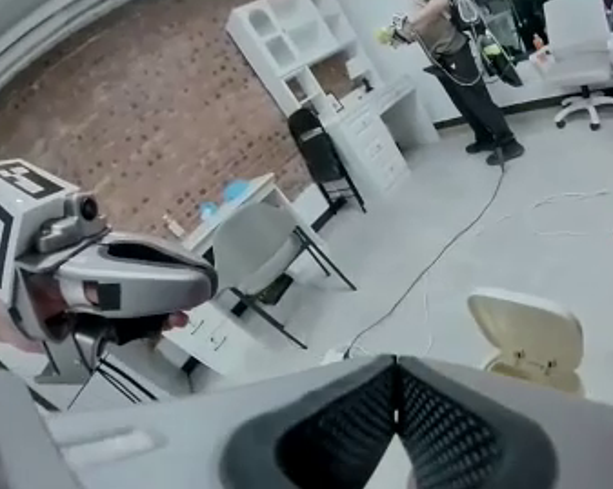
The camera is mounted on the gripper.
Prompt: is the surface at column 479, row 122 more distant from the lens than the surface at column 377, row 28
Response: no

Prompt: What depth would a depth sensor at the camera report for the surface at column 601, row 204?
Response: 0.75m

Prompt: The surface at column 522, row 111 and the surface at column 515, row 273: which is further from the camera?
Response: the surface at column 522, row 111

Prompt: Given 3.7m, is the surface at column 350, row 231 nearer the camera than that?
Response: yes

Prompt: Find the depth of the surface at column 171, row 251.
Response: 0.22m

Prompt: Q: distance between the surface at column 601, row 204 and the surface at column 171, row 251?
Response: 1.48m

